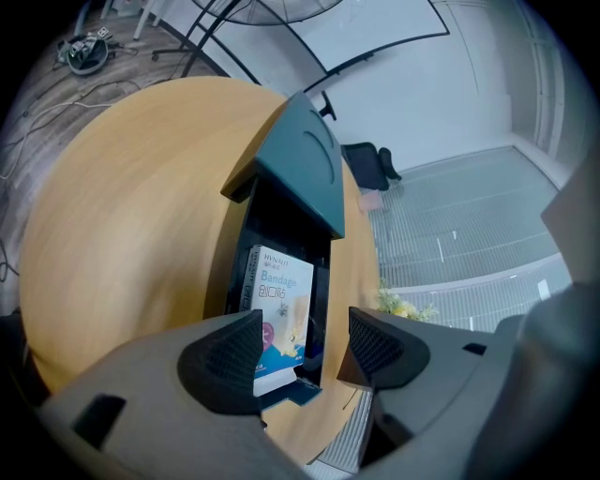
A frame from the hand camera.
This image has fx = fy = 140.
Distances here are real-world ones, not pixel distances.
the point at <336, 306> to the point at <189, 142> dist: 14 inches
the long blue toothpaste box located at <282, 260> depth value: not in this picture
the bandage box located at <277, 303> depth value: 5 inches
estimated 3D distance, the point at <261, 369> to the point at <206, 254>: 5 inches
